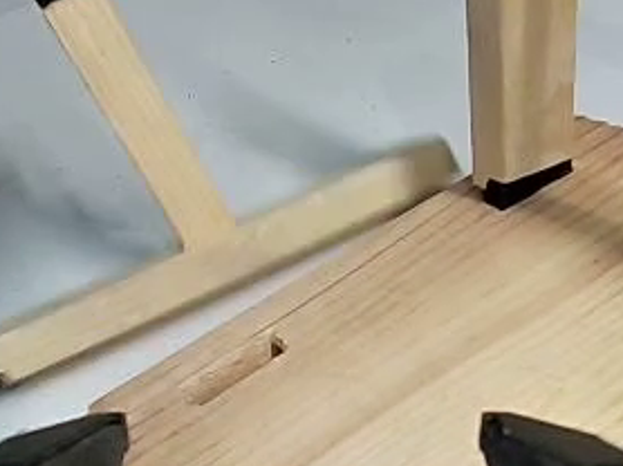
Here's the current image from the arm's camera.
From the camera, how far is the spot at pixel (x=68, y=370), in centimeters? 28.2 cm
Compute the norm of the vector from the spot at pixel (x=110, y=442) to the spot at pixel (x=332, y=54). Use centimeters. 40.1 cm
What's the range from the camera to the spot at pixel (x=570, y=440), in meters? 0.085 m
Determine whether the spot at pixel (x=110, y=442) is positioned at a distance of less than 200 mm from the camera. yes
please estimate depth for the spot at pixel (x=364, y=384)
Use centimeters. 20.0 cm
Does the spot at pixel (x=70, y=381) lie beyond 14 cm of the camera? yes
